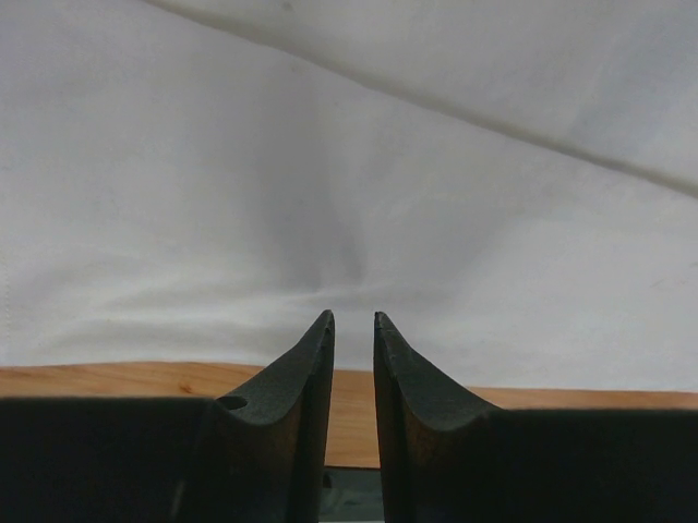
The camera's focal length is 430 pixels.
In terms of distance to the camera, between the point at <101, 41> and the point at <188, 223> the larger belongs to the point at <188, 223>.
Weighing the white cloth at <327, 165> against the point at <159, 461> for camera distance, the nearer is the point at <159, 461>.
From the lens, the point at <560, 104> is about 0.11 meters away.
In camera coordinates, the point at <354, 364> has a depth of 0.21 meters.
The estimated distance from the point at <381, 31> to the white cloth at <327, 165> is 0.04 meters.
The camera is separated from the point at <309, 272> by 0.16 meters.
